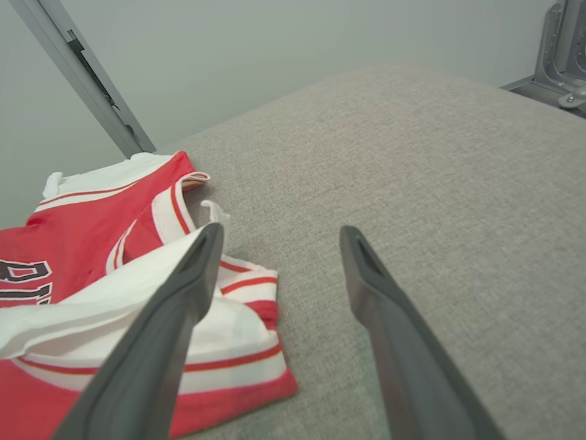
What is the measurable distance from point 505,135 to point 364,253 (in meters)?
0.18

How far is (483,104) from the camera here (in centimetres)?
24.3

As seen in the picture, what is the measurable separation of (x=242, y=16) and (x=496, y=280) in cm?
59.0

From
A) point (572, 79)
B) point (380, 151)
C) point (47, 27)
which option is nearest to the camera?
point (380, 151)

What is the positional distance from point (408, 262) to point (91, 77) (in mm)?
646

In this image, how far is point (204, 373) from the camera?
0.12 meters

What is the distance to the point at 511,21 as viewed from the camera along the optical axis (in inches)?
25.20

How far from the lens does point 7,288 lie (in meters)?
0.19

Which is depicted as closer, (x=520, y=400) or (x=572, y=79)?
(x=520, y=400)

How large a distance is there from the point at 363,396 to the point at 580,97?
0.84 metres

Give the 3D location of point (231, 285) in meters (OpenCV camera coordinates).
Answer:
(-0.031, 0.033, 0.152)

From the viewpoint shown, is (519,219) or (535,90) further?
(535,90)

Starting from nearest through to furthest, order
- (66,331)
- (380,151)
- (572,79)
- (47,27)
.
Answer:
(66,331), (380,151), (47,27), (572,79)

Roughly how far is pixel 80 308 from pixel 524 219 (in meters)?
0.23

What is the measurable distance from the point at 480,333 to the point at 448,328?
12mm

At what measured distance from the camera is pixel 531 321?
0.12 m

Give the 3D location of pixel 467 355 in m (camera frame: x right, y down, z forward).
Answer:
(0.069, 0.054, 0.119)

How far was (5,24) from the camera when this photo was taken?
0.44 m

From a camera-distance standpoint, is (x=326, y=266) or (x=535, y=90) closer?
(x=326, y=266)

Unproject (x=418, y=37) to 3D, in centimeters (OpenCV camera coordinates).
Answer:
(26.5, -38.6, 62.5)

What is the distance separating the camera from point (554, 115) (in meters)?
0.21

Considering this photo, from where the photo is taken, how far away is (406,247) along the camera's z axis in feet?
0.52

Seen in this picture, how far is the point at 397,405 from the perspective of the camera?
2.49 inches
